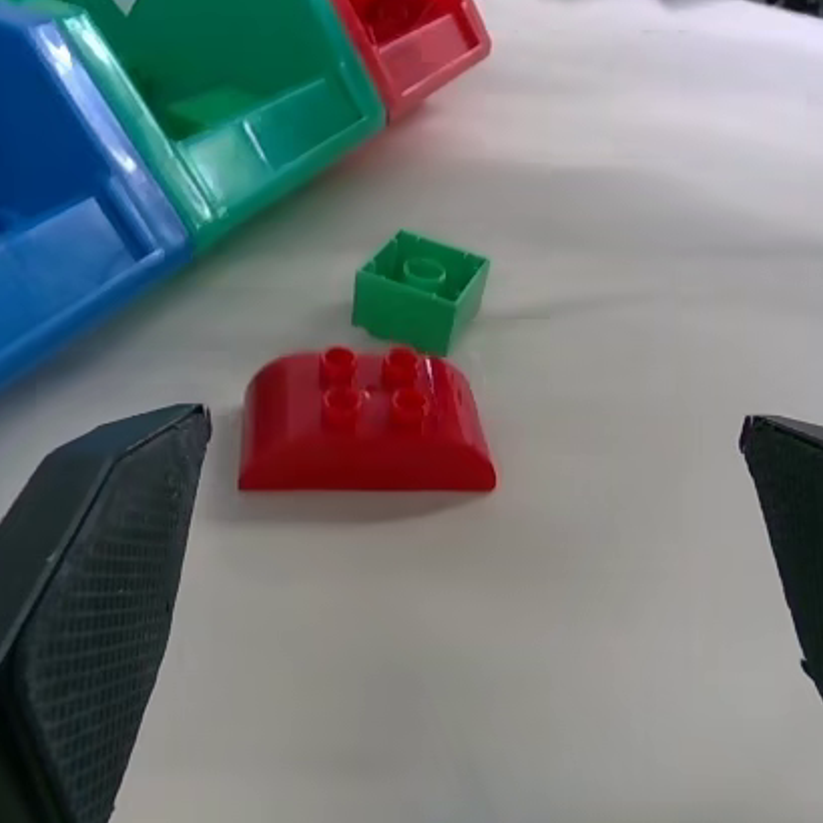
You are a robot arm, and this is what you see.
the red block at (338,418) observed depth: 7.1 inches
object width the red block at (338,418): 1.4 inches
depth reading for the green four-stud block at (418,292): 9.1 inches
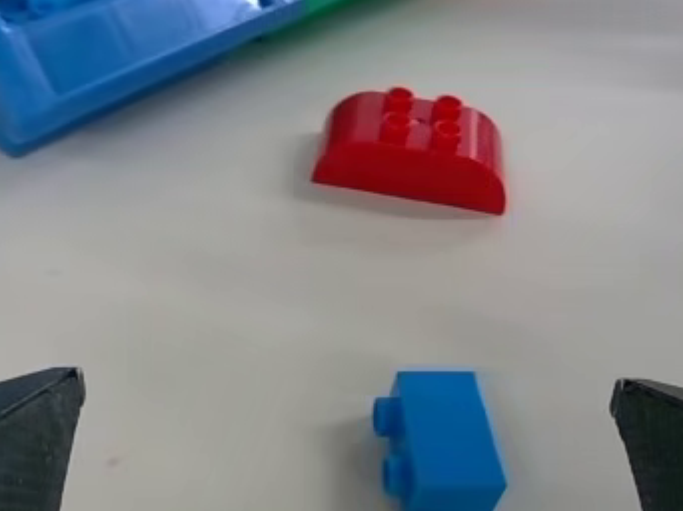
the red block at (394,142) observed depth: 9.6 inches
depth reading for the blue block at (442,468): 6.5 inches
